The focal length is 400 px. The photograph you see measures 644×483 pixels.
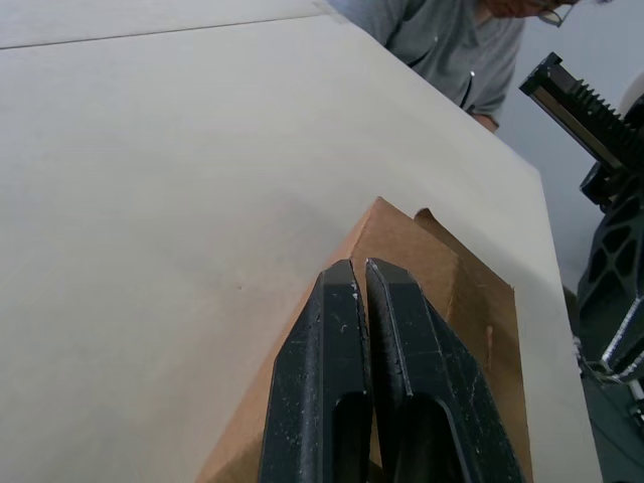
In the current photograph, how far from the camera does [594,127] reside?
0.154m

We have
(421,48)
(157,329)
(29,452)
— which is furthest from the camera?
(421,48)

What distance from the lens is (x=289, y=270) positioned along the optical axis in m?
0.178

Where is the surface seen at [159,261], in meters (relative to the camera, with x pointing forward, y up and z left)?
(0.148, -0.008, 0.061)

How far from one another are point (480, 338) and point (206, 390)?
8.6 cm

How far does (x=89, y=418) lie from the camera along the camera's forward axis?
0.104 m

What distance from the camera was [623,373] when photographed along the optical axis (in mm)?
83

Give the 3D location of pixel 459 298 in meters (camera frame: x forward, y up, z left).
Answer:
(0.122, -0.018, -0.042)

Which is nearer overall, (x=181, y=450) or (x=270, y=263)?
(x=181, y=450)

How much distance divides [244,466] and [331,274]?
0.174ft

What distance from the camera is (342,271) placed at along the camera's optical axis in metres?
0.082

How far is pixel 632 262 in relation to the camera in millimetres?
92

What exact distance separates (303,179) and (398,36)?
76.8cm

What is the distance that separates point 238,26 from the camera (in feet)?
1.036

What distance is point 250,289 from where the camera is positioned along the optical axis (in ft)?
0.526

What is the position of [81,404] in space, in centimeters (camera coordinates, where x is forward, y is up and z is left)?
(10.5, -4.4, 6.4)

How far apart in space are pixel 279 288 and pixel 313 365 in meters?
0.108

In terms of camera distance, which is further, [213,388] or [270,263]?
[270,263]

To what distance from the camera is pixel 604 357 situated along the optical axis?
0.085m

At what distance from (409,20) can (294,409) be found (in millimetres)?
938

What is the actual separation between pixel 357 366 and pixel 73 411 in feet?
0.285

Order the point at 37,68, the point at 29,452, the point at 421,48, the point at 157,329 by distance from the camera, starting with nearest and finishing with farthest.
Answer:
the point at 29,452 < the point at 157,329 < the point at 37,68 < the point at 421,48
